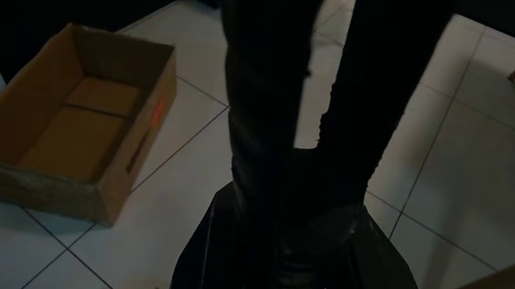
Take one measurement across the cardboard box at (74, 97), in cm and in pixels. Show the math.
Actual size ≈ 47.9 cm
Edge pixels: (23, 206), (105, 32)
Apparent size = sqrt((105 - 23)^2 + (206 - 32)^2) = 192 px
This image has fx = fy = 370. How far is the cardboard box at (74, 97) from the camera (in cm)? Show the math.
Distance = focal length * actual size / apparent size = 370 * 47.9 / 192 = 92.3 cm
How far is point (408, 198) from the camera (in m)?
0.998
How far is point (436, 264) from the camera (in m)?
0.888
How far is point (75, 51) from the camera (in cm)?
103.2
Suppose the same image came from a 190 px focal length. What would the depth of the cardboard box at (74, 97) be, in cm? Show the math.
Distance = focal length * actual size / apparent size = 190 * 47.9 / 192 = 47.4 cm
